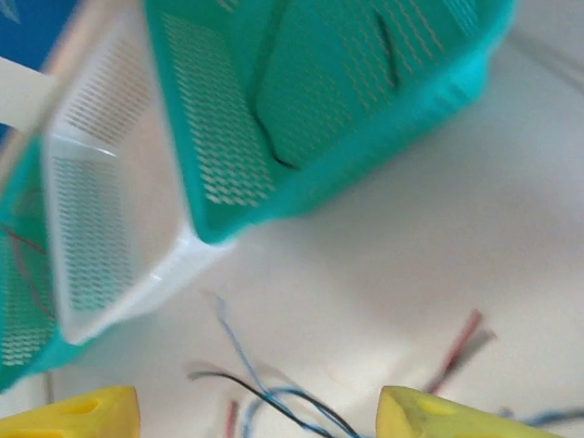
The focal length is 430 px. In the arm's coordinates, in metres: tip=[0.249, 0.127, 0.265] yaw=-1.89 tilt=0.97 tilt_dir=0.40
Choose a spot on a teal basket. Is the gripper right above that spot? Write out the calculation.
Teal basket: pixel (294, 92)
Spot straight below the gripper: (532, 365)
Error right in the picture ≈ -0.178 m
Error up in the picture ≈ 0.265 m
Picture right, in the arm's axes = (cos(yaw), sin(yaw)) = (cos(-1.89), sin(-1.89)) = (-0.314, -0.949)
Picture up, in the arm's axes = (-sin(yaw), cos(yaw)) = (0.949, -0.314)
Move = error right × picture right + error up × picture up = -0.178 × (-0.314, -0.949) + 0.265 × (0.949, -0.314) = (0.307, 0.086) m
Target = tip + move = (0.249, 0.127) + (0.307, 0.086) = (0.556, 0.213) m
Distance to move = √(0.307² + 0.086²) = 0.319 m
Lined up (within 0.02 m)? 0.319 ≥ 0.02, so no
